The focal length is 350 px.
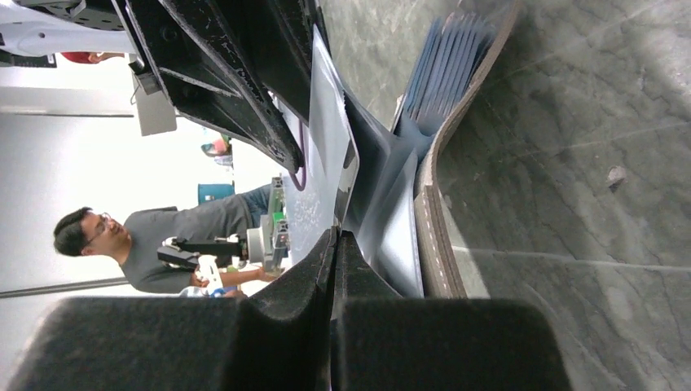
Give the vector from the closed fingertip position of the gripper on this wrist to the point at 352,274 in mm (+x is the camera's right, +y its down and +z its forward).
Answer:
(6, 3, -55)

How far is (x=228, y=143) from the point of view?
3024mm

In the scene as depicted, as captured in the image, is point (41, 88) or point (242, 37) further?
point (41, 88)

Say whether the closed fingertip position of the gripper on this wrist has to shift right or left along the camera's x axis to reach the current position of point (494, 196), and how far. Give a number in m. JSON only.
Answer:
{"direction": "right", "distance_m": 0.072}

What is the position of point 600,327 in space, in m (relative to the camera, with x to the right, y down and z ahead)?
(0.084, 0.045, 0.118)

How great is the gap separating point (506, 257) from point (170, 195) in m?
3.02

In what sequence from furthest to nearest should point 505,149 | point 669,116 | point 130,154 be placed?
point 130,154 > point 505,149 > point 669,116

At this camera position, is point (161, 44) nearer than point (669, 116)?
No

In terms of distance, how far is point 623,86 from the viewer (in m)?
0.11

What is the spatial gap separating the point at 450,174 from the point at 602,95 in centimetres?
9.0

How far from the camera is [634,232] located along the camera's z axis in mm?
106

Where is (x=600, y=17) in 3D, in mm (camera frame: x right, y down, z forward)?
(80, -57, 112)

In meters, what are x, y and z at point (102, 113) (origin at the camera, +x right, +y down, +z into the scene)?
(-1.991, -0.639, 2.790)

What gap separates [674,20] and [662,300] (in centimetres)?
7.7

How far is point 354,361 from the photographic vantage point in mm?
30

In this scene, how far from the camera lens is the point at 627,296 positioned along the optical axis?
109 mm

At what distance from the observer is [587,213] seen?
12.0 centimetres

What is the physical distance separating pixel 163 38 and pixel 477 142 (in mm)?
153

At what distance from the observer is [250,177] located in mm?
2951

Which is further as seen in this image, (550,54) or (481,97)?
(481,97)

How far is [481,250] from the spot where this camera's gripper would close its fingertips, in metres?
0.07

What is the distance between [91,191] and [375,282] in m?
3.22

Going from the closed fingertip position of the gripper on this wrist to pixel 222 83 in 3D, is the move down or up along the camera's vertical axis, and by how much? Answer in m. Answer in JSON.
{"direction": "up", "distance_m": 0.067}

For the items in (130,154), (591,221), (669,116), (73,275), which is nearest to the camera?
(669,116)

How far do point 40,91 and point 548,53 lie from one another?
3492 mm

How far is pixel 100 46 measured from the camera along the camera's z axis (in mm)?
398

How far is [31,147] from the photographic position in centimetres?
263.0
